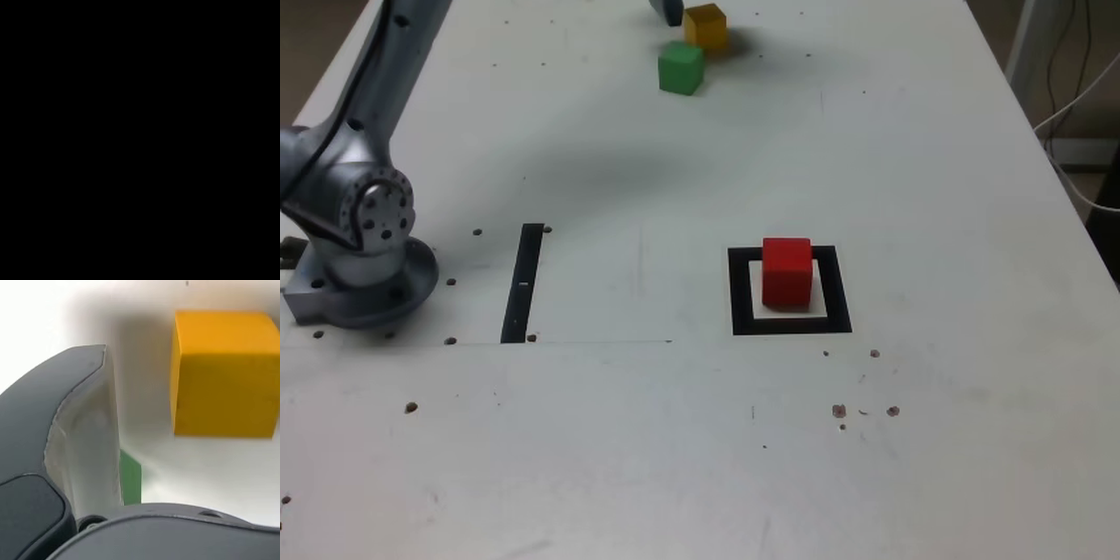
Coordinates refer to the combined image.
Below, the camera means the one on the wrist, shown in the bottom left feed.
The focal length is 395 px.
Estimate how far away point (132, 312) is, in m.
0.18
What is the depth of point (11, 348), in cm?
19.3
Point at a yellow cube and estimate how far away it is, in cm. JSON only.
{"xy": [231, 380], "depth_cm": 14.8}
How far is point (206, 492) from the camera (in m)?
0.23
